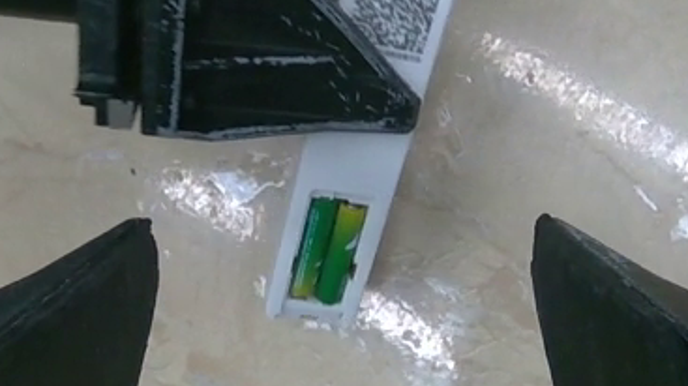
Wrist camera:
Estimate how much forward motion is left before the fingertips draw level with the black-on-white QR label near (400, 8). Tell me briefly. Estimated 10.4 cm.
Find the left/right offset of the black-on-white QR label near (400, 8) relative to the tips of the gripper. Tell me briefly. From here, 1.8 cm right.
